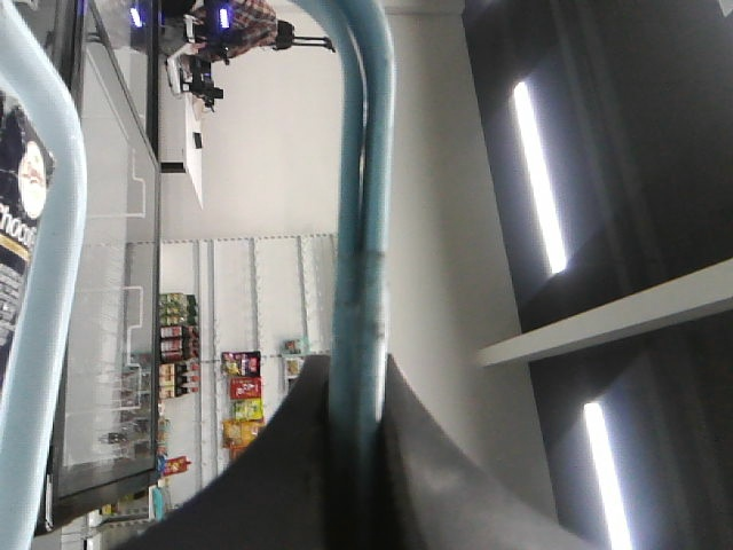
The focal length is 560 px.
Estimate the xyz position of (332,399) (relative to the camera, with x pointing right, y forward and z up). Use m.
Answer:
(-0.004, 0.101, -0.027)

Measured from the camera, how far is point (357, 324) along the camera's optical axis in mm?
101

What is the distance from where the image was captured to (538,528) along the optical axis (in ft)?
0.209

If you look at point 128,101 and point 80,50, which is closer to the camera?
point 80,50

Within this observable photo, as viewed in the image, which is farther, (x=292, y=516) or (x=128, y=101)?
(x=128, y=101)

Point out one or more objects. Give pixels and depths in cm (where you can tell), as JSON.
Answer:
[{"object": "cookies", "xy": [14, 229]}, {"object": "basket", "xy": [369, 206], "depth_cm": 10.7}]

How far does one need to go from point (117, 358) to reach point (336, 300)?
1229mm

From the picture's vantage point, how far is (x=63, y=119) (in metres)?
0.207

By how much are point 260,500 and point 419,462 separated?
0.023 m

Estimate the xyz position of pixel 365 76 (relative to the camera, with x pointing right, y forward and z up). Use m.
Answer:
(0.002, 0.104, 0.032)

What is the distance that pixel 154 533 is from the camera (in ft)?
0.200

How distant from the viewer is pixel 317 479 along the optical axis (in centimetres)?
7.5

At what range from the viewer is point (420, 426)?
8.9cm

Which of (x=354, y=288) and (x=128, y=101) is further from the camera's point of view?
(x=128, y=101)

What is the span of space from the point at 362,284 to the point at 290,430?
0.095ft

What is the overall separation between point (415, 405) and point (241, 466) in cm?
3.2

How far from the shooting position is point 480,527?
0.209 feet

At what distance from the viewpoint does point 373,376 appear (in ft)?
0.327
